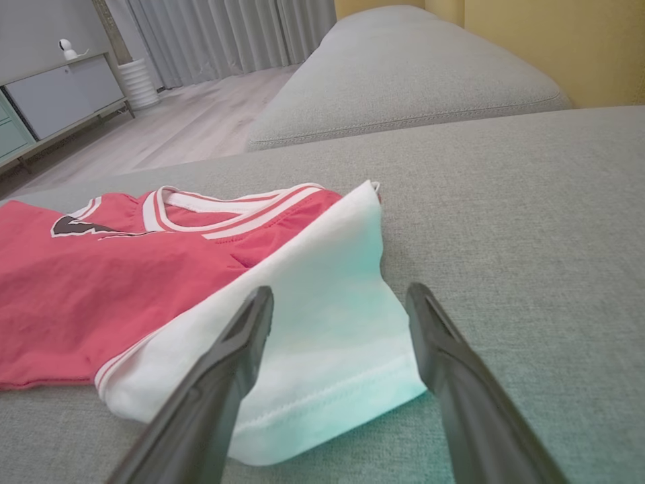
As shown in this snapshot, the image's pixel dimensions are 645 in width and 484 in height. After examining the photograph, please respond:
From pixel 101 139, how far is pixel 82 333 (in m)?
2.760

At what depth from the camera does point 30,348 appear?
180 mm

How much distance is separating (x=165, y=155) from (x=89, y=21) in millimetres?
2012

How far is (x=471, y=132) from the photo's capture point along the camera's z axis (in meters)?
0.320

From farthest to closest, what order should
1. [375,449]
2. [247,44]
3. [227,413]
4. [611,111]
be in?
[247,44], [611,111], [375,449], [227,413]

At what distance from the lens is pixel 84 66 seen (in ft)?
7.739

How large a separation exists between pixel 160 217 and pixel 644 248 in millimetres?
312

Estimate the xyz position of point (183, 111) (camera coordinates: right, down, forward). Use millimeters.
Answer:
(-1056, -992, 2639)

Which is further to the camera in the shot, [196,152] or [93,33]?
[93,33]

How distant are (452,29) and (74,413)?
121.4 centimetres

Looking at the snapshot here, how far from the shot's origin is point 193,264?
17.8cm

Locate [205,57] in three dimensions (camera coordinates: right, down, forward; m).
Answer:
(-1.183, -1.860, 3.520)

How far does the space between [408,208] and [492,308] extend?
0.092 meters

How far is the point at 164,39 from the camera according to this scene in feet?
11.406

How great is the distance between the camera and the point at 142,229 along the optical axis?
25.9 cm

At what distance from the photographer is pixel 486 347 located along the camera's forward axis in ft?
0.442

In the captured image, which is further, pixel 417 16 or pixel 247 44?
pixel 247 44

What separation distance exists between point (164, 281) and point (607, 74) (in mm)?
616

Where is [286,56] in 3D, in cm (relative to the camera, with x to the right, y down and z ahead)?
(-35.1, -182.4, 341.3)

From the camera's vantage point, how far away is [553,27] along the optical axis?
1.926 ft

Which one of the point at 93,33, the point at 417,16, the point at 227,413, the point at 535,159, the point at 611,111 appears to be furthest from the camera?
the point at 93,33

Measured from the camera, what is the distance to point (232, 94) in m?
2.761

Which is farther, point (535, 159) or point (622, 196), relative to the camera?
point (535, 159)
